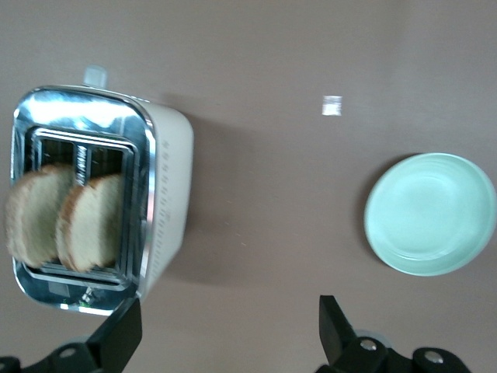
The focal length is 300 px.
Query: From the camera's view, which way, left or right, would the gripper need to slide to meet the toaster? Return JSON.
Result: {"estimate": "left"}
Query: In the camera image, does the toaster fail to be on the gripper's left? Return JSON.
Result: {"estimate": "no"}
